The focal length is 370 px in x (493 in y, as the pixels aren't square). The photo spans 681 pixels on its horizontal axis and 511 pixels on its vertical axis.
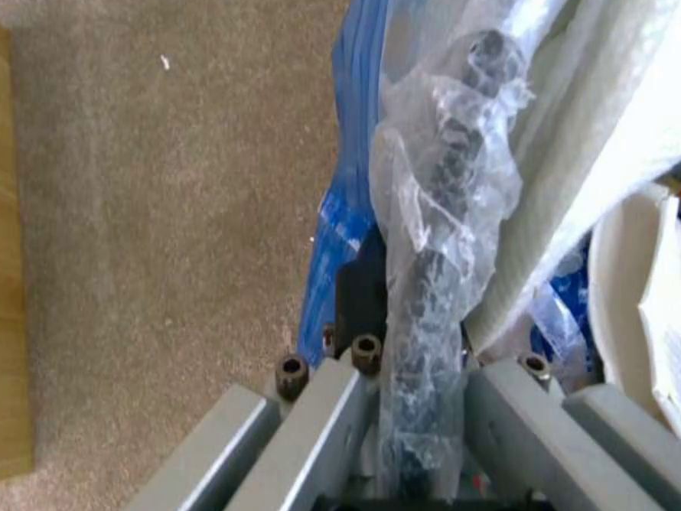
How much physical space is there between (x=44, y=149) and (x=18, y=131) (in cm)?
3.9

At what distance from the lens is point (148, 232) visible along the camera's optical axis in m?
0.400

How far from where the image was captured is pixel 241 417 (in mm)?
83

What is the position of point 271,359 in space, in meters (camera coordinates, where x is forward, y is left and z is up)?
(0.370, 0.068, -0.077)

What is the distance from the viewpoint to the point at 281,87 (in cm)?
42.7

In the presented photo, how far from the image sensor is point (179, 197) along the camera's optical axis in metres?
0.406

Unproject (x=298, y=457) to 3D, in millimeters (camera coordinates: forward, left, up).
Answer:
(74, 8, -30)

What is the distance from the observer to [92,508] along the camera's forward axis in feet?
1.146

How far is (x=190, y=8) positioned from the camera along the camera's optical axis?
45.2 centimetres

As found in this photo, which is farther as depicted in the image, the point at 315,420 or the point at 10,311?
the point at 10,311

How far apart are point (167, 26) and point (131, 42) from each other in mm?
44

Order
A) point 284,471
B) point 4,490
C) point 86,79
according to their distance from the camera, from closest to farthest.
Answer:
point 284,471 < point 4,490 < point 86,79

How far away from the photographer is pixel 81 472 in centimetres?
35.6

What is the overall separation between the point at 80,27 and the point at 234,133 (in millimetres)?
225

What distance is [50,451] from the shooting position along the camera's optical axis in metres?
0.361

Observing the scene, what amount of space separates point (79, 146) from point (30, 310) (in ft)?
0.466

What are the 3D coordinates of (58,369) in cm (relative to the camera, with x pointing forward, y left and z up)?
(37.6, 28.2, -8.6)

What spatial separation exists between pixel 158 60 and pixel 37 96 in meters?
0.144

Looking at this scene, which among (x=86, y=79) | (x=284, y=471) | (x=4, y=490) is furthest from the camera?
(x=86, y=79)

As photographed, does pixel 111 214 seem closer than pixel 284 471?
No

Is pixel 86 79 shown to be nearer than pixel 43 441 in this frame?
No

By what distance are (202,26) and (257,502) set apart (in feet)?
1.551

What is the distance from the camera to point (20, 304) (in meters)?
0.389
